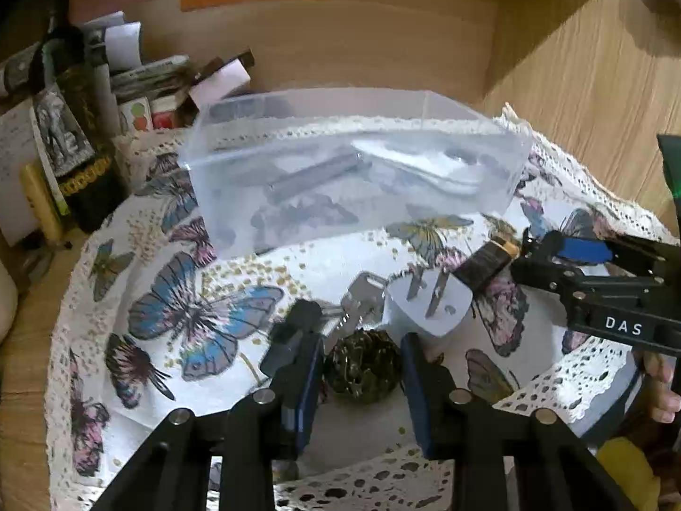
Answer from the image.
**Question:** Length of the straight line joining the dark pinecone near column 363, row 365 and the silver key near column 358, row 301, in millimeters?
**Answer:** 54 millimeters

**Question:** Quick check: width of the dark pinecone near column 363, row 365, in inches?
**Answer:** 1.3 inches

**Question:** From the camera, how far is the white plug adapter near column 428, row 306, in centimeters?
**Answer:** 12.8 centimeters

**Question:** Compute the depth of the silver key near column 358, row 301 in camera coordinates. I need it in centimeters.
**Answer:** 16.1 centimeters

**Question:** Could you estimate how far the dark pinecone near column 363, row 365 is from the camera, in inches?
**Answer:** 4.4 inches

